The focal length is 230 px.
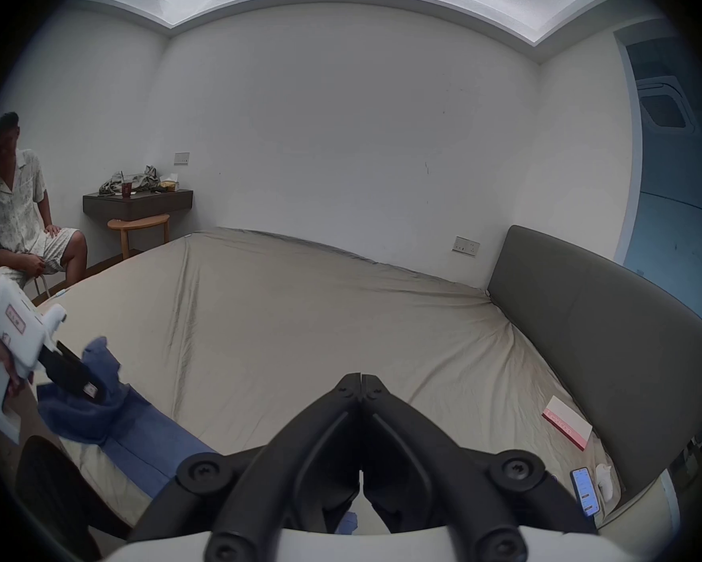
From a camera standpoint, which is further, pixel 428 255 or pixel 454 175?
pixel 428 255

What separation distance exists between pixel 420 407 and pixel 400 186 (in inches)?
46.90

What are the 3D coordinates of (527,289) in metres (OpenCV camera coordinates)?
(0.923, 0.042, 0.955)

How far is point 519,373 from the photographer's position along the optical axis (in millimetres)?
625

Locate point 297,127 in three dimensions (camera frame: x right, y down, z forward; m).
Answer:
(-0.340, -0.957, 1.188)

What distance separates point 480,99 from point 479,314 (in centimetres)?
133.7

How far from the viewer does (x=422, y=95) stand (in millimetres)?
1034

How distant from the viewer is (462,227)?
1.313 meters

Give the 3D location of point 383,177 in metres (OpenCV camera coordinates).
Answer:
(0.189, -0.618, 1.263)

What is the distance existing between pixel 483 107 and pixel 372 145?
79.1cm

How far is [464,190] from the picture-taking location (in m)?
1.224

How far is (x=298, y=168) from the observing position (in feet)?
4.233

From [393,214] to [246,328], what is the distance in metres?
1.074

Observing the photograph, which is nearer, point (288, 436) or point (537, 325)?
point (288, 436)

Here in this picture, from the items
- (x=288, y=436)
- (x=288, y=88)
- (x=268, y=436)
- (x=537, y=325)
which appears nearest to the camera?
(x=288, y=436)

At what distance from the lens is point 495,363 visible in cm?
66.8

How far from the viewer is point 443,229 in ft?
4.381

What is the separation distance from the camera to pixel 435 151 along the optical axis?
1162 mm

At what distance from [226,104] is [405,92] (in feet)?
4.005

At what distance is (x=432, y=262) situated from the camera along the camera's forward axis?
142.5cm

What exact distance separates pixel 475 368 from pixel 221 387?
724mm

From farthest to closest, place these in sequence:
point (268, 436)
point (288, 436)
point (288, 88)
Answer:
1. point (288, 88)
2. point (268, 436)
3. point (288, 436)

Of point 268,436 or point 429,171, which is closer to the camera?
point 268,436
